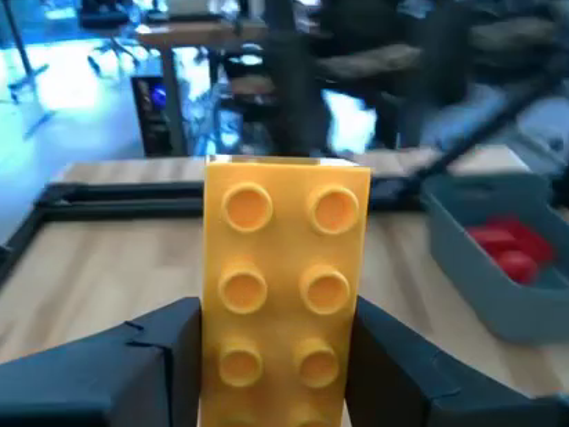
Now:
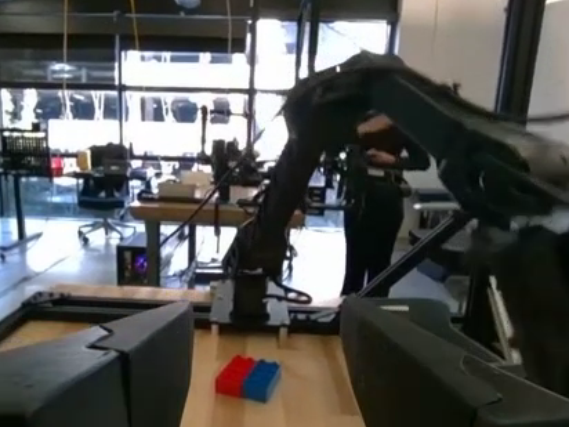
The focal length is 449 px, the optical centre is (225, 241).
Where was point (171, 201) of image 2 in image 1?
[183, 20]
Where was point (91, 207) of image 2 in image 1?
[95, 27]
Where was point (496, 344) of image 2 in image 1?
out of view
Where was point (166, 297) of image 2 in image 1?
[192, 177]
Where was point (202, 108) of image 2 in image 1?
out of view
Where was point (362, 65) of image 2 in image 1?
out of view
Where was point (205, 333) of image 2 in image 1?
hidden
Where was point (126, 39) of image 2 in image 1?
out of view
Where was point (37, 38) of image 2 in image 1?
out of view
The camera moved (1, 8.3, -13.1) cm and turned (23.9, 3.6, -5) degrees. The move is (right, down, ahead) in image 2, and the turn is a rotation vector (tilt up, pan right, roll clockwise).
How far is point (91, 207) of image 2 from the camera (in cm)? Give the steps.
In image 1: (95, 27)
Lens distortion: small
With the camera's turn undone = (95, 27) rotated by (-23.9, -3.6, 5) degrees = (89, 216)
Disparity in y = 216 - 207 = 9 px, too small to triangulate
Estimated depth ≈ 413.7 cm
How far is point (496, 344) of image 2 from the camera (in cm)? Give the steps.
In image 1: out of view, so can't triangulate
Estimated depth ≈ 67.0 cm
